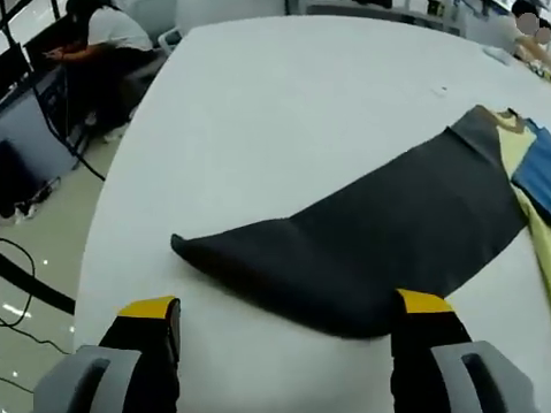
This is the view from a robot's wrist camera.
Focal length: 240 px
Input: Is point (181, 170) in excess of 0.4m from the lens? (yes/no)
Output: no
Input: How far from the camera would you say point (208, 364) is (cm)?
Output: Close to 11.7cm.
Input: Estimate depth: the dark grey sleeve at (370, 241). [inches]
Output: I'd estimate 6.1in.
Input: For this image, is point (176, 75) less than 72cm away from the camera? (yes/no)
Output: yes
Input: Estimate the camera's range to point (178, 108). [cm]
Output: Around 27.8cm.
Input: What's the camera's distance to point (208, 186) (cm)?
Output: The depth is 19.6cm.
